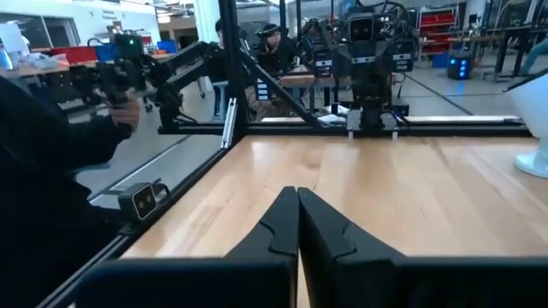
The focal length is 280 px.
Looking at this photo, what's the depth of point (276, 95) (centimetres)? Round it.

Approx. 75 centimetres.

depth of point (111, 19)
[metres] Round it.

Approx. 4.53 metres.

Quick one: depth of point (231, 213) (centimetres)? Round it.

Approx. 44 centimetres.

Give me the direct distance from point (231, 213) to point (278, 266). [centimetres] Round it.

Approx. 41 centimetres.

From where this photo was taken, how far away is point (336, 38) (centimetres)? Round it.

Approx. 55 centimetres.

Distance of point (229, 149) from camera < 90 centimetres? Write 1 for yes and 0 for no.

1

